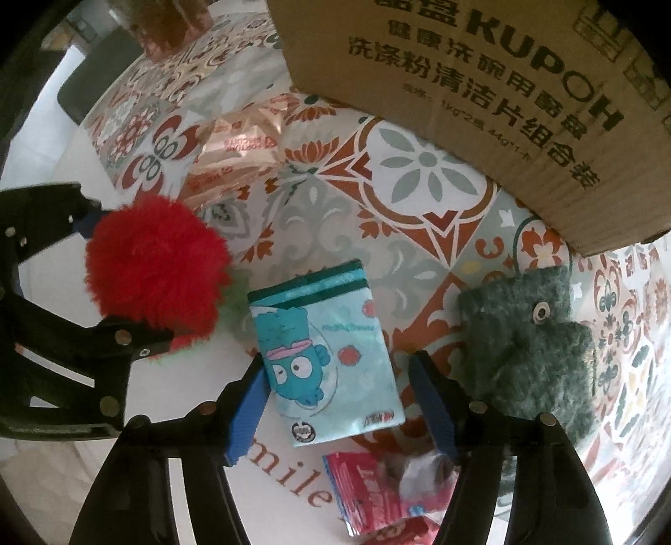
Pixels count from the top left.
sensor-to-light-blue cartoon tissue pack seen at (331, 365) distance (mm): 97
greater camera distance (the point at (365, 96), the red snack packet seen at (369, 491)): point at (365, 96)
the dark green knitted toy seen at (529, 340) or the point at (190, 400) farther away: point at (190, 400)
